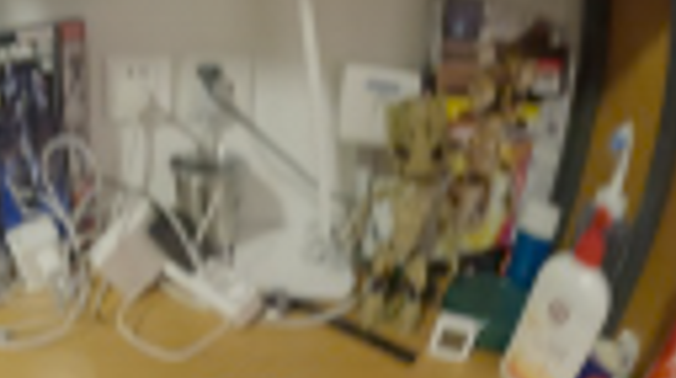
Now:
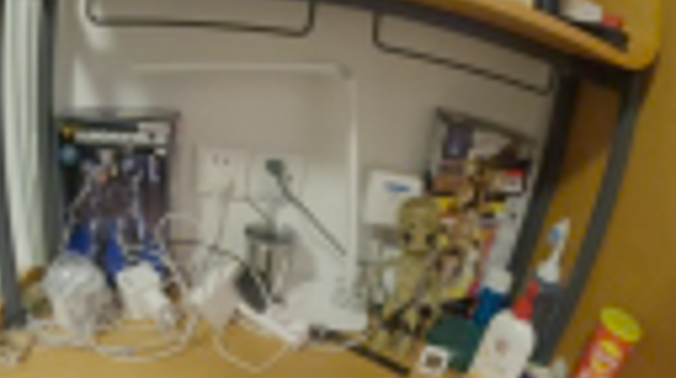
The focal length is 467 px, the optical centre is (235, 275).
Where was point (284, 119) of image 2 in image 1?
[217, 9]
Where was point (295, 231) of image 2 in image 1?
[242, 159]
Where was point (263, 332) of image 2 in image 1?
[197, 303]
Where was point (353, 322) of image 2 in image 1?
[333, 284]
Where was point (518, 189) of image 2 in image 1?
[556, 87]
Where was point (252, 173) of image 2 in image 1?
[180, 85]
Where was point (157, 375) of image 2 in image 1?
[32, 367]
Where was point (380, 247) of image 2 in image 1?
[370, 179]
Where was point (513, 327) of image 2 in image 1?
[577, 281]
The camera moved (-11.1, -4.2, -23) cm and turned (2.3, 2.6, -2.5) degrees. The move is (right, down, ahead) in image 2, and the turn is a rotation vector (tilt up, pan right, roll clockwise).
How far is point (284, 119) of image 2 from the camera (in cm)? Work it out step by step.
Match in image 1: (217, 9)
Lens distortion: too large to triangulate
Depth by eye ≈ 72.7 cm
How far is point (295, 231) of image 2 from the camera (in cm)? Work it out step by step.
Match in image 1: (242, 159)
Lens distortion: small
Without the rotation = (242, 159) rotated by (-2.3, -2.6, 2.5) degrees = (225, 179)
Disparity in x = 225 - 295 = -70 px
Pixels from centre = 225 - 235 = -10 px
Depth = (focal length * move right - pixels from centre * move ahead) / disparity = (467 * (-11.1) - (-10) * (-23)) / (-70) = (-5183.7 - 230) / (-70) = -5413.7 / (-70) = 77.3 cm
